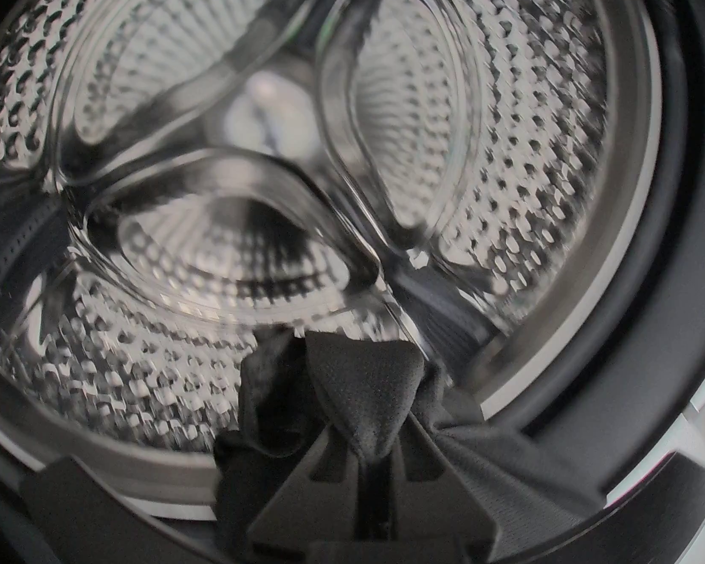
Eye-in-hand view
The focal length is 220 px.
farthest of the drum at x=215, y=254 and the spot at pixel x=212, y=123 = The drum at x=215, y=254.
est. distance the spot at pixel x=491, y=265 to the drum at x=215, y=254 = 12.5 inches.
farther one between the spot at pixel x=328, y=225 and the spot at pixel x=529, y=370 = The spot at pixel x=328, y=225.
